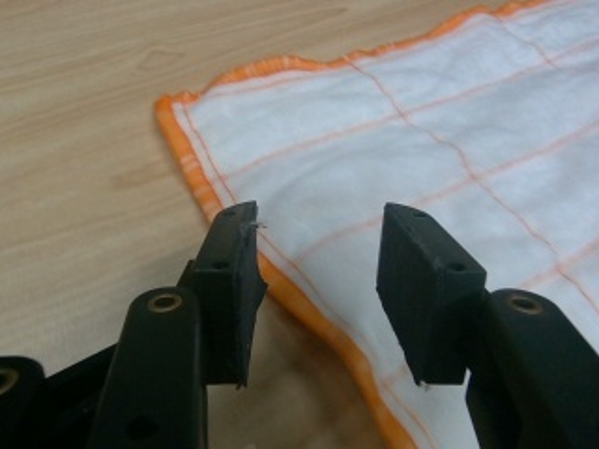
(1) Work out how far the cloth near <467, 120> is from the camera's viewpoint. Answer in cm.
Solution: 18.2 cm.
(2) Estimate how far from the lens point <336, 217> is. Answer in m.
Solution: 0.147 m.
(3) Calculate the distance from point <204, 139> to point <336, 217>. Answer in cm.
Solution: 6.0 cm.
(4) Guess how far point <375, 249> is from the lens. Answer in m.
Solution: 0.143 m.
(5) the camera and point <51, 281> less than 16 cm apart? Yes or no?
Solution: Yes.
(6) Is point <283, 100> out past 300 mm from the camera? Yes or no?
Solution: No.
